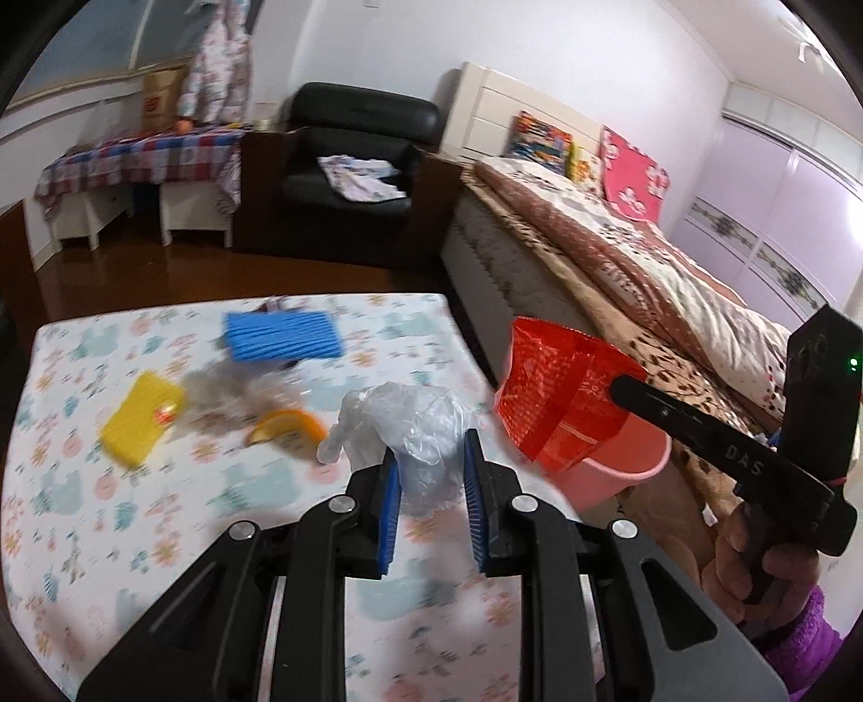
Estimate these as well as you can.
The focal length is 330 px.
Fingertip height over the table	0.114 meters
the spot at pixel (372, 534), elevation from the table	0.142 meters
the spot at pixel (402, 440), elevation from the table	0.130 meters
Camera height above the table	0.223 meters
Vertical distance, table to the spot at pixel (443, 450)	0.129 meters
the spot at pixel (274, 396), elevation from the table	0.031 meters
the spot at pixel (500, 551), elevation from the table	0.153 meters
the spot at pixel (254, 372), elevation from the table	0.044 meters
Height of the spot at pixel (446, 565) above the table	0.000 meters
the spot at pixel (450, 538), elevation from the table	0.000 meters
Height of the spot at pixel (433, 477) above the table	0.123 meters
